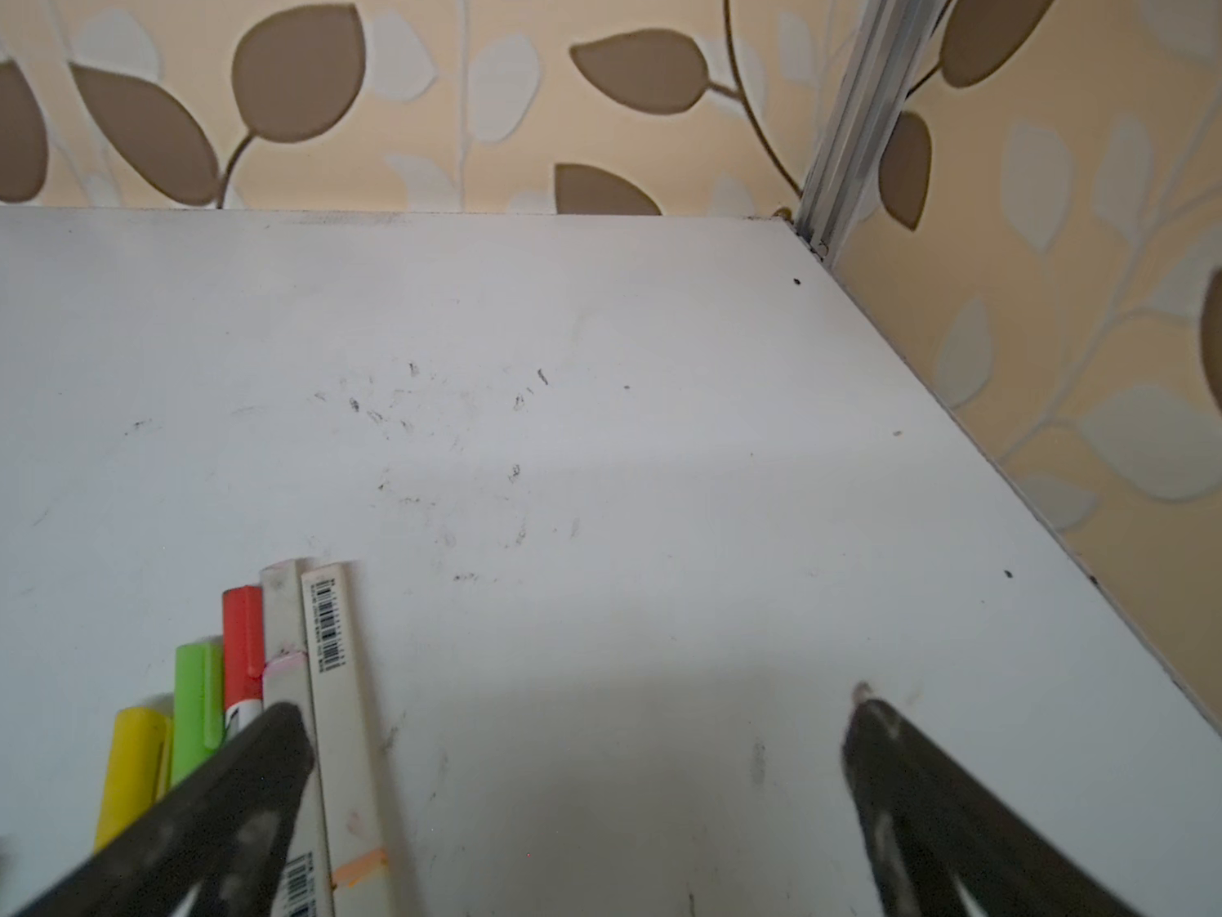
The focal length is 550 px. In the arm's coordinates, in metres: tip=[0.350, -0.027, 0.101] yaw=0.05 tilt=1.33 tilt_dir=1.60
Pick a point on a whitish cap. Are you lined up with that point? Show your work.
Whitish cap: at (283, 615)
Spot straight below the gripper: (547, 875)
Error right in the image ≈ -0.095 m
Error up in the image ≈ 0.066 m
Image right, in the arm's axes = (cos(yaw), sin(yaw)) = (cos(0.05), sin(0.05)) = (0.999, 0.050)
Image up, in the arm's axes = (-sin(yaw), cos(yaw)) = (-0.050, 0.999)
Move = error right · image right + error up · image up = -0.095 · (0.999, 0.050) + 0.066 · (-0.050, 0.999) = (-0.098, 0.061) m
New position = tip + move = (0.350, -0.027) + (-0.098, 0.061) = (0.252, 0.034) m
Distance to move = √((-0.098)² + 0.061²) = 0.115 m
Lined up (within 0.02 m)? 0.115 ≥ 0.02, so no
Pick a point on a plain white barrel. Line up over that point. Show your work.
Plain white barrel: at (342, 708)
Spot straight below the gripper: (547, 875)
Error right in the image ≈ -0.066 m
Error up in the image ≈ 0.037 m
Image right, in the arm's axes = (cos(yaw), sin(yaw)) = (cos(0.05), sin(0.05)) = (0.999, 0.050)
Image up, in the arm's axes = (-sin(yaw), cos(yaw)) = (-0.050, 0.999)
Move = error right · image right + error up · image up = -0.066 · (0.999, 0.050) + 0.037 · (-0.050, 0.999) = (-0.068, 0.034) m
New position = tip + move = (0.350, -0.027) + (-0.068, 0.034) = (0.282, 0.007) m
Distance to move = √((-0.068)² + 0.034²) = 0.076 m
Lined up already (within 0.02 m)? 0.076 ≥ 0.02, so no
